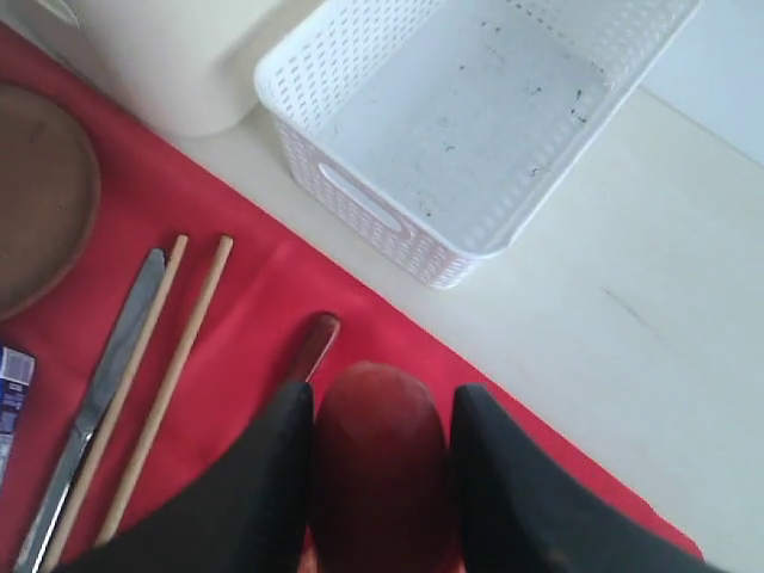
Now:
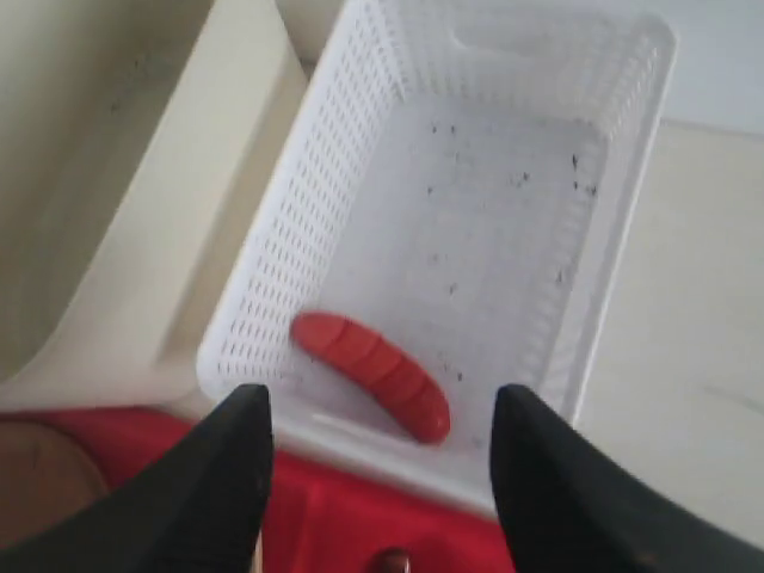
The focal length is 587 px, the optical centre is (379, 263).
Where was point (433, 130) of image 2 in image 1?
[482, 24]
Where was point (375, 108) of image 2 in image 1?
out of view
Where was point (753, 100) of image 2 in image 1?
[723, 104]
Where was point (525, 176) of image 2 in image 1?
[539, 88]
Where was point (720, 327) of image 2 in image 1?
[634, 252]
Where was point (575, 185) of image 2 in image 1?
[572, 111]
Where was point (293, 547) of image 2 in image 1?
[245, 283]
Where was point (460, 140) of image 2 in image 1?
[499, 41]
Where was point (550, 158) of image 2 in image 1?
[562, 84]
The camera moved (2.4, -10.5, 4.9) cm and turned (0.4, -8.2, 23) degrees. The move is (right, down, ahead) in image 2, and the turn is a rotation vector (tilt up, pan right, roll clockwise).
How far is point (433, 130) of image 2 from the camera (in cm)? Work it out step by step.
Same point in image 1: (482, 24)
Lens distortion: small
Without the rotation = (482, 24) rotated by (-0.4, 8.2, -23) degrees = (464, -15)
Disparity in y = -15 − 130 = -145 px
Pixels from centre = -15 − 263 = -278 px
Depth = (focal length × move down − pixels from centre × move ahead) ÷ disparity = (587 × (-10.5) − (-278) × 4.9) ÷ (-145) = (-6163.5 − (-1362.2)) ÷ (-145) = -4801.3 ÷ (-145) = 33.1 cm
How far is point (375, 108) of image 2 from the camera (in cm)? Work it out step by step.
Same point in image 1: out of view, so can't triangulate
Estimated depth ≈ 32.7 cm
